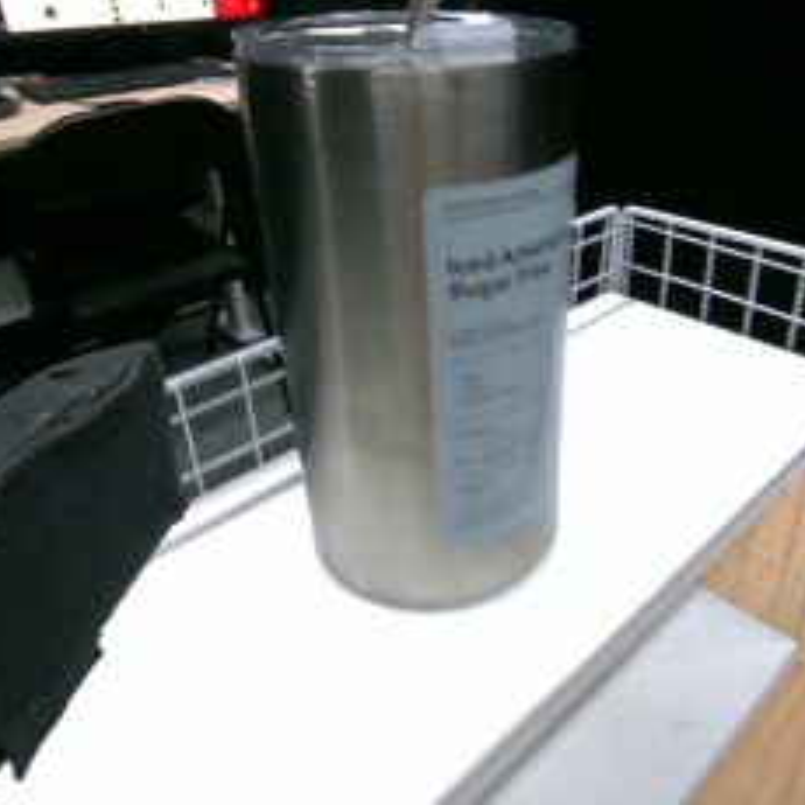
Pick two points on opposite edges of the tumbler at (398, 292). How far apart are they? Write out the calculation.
Physical span ≈ 7.8 cm
Endpoints: (274, 310), (569, 268)
Apparent span = √((569 - 274)² + (310 - 268)²) = 298 px
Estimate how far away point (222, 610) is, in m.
0.237
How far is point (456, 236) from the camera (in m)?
0.175
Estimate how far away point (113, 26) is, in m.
1.730
